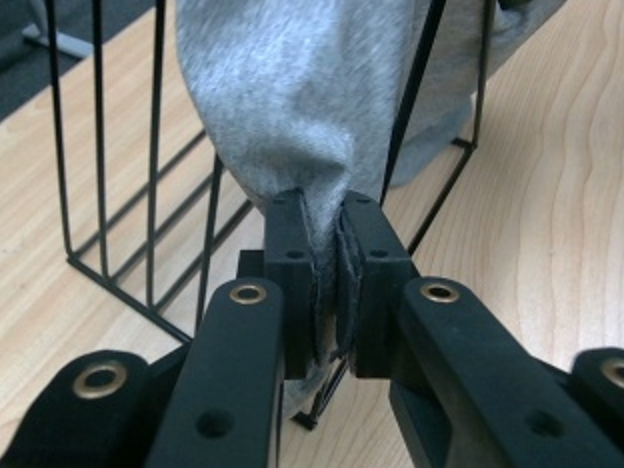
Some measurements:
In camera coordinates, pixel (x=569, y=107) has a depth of 296 mm.
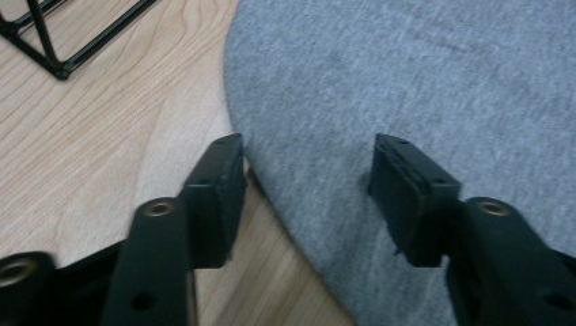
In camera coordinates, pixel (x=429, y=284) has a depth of 87 mm.
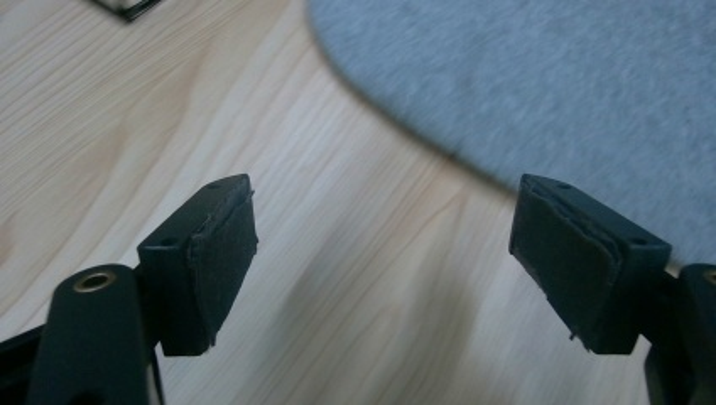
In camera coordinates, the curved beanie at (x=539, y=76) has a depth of 161 mm.
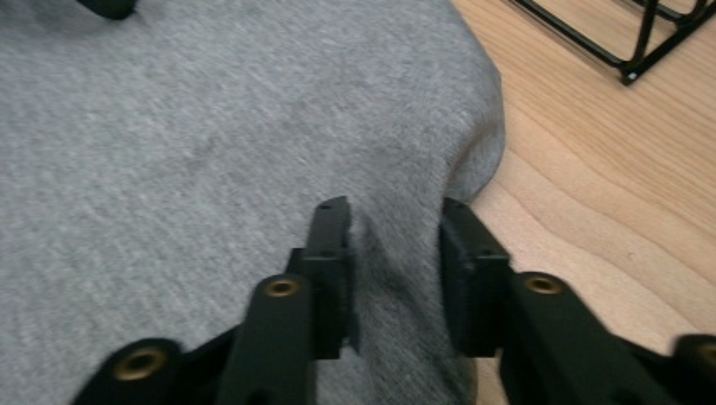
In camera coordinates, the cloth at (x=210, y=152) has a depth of 108 mm.
